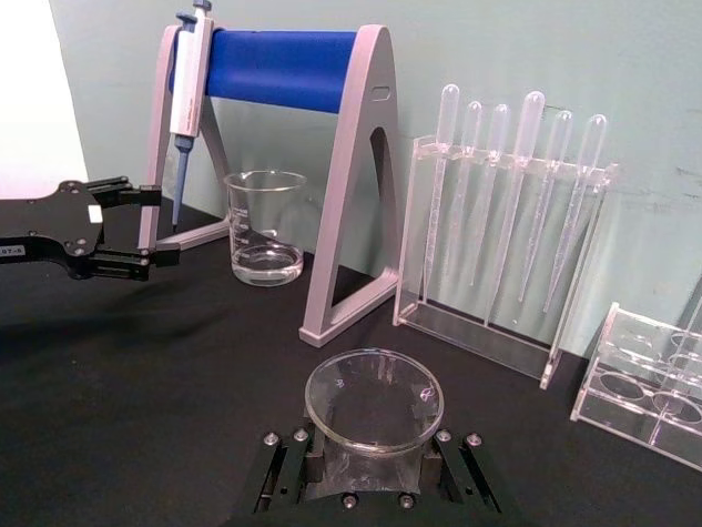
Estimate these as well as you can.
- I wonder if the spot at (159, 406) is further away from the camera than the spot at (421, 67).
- No
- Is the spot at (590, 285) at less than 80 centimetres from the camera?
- Yes
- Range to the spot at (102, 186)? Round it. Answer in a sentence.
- The spot at (102, 186) is at a depth of 36 centimetres.
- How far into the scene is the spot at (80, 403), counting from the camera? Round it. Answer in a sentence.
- The spot at (80, 403) appears at a camera distance of 33 centimetres.
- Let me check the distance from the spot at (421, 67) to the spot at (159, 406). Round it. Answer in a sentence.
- The Euclidean distance from the spot at (421, 67) to the spot at (159, 406) measures 39 centimetres.
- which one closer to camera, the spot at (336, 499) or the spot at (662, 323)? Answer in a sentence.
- Comparing the spot at (336, 499) and the spot at (662, 323), the smaller distance from the camera belongs to the spot at (336, 499).
